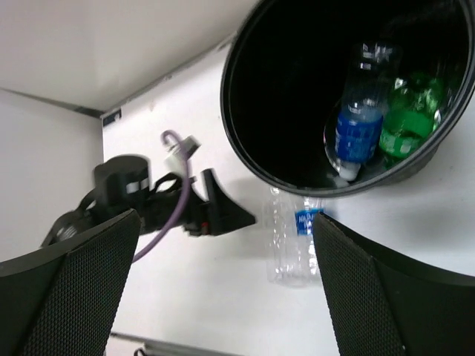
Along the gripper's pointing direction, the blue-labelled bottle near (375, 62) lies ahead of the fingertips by 26.7 cm.
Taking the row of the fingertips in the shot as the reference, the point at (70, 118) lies above it.
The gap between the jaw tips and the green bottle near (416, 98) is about 32.7 cm.
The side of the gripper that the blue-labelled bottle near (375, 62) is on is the right.
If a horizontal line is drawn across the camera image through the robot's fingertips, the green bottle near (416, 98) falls above it.
